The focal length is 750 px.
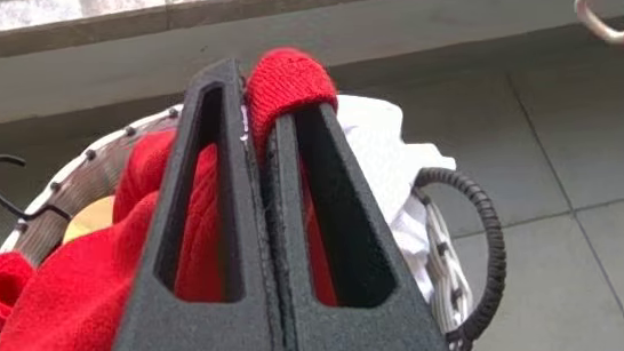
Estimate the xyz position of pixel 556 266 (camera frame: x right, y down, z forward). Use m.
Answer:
(0.300, 0.112, 1.022)

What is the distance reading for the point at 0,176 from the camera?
91.3 cm

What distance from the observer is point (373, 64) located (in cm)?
101.7

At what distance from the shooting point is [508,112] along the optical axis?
3.601ft

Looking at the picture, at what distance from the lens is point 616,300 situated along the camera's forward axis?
1.020m

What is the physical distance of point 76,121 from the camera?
904mm

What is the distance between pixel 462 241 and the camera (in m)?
1.005

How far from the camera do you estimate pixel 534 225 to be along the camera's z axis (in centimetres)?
103.9

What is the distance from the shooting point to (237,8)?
0.774 metres

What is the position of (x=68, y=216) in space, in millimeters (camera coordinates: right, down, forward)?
(-200, 34, 588)

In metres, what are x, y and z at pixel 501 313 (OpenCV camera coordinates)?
(0.223, 0.166, 0.980)

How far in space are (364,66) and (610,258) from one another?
399 mm

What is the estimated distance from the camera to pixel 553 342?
97.9cm
